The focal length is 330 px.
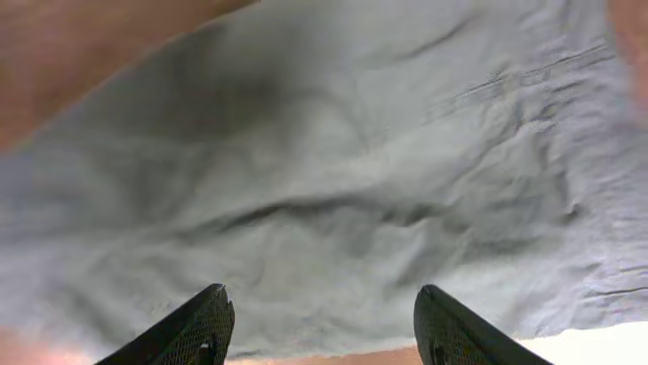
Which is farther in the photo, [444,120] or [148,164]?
[148,164]

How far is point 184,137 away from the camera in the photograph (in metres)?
0.33

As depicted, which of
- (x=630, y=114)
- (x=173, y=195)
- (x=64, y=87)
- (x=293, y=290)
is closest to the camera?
(x=630, y=114)

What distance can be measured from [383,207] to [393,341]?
0.379 ft

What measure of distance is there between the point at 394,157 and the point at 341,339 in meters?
0.17

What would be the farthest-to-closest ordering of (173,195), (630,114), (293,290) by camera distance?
1. (173,195)
2. (293,290)
3. (630,114)

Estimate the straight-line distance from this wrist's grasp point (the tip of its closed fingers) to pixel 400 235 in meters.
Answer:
0.19

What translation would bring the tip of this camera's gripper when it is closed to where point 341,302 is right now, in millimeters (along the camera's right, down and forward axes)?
(19, 74, 200)

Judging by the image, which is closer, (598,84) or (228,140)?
(598,84)

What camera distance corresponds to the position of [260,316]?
0.32 metres

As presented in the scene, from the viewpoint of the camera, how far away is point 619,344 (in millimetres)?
233

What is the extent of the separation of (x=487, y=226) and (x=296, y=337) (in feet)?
0.64

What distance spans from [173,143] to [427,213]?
0.26 metres

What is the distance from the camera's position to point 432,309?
0.08 m

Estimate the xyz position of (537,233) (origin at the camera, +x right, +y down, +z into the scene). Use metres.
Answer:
(0.161, 0.039, 0.243)

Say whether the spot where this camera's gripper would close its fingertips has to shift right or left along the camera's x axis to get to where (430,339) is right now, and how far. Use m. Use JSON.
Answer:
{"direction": "right", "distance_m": 0.029}

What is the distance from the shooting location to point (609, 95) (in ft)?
0.73

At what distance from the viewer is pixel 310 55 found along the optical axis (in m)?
0.29

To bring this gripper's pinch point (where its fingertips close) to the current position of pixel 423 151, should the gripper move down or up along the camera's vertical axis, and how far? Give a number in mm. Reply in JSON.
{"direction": "up", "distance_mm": 59}

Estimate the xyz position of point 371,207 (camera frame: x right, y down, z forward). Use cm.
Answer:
(4.3, 2.2, 28.4)

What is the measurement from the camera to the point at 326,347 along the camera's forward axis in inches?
11.76

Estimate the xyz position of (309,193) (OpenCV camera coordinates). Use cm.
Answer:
(-1.1, 1.1, 30.0)

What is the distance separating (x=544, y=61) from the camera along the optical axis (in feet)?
0.77

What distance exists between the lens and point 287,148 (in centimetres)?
30.1

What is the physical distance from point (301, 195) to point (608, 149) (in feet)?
0.77

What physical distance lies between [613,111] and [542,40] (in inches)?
2.69
